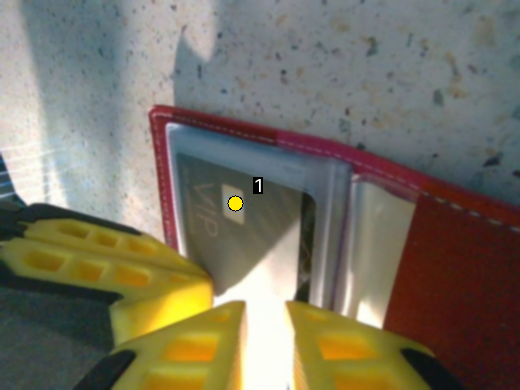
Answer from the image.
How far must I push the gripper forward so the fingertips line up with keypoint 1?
Roughly 1.4 centimeters
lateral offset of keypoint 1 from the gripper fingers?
Left: 0.9 centimeters
